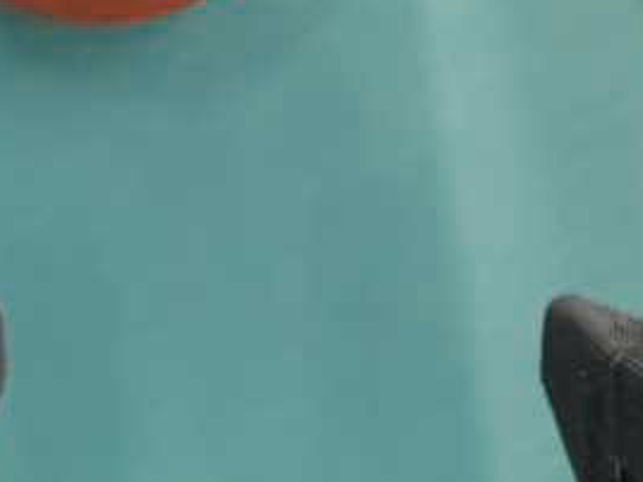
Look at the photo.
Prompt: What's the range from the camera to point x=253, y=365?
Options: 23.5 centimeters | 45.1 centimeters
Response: 23.5 centimeters

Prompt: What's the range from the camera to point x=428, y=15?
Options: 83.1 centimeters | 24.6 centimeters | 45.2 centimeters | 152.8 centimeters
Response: 24.6 centimeters

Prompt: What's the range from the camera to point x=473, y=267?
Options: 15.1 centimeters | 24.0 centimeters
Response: 24.0 centimeters

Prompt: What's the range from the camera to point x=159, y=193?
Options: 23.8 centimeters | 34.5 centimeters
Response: 23.8 centimeters

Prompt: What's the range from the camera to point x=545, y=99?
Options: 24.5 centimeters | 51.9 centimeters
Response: 24.5 centimeters

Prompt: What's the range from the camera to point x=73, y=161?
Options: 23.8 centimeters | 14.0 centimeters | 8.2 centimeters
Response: 23.8 centimeters

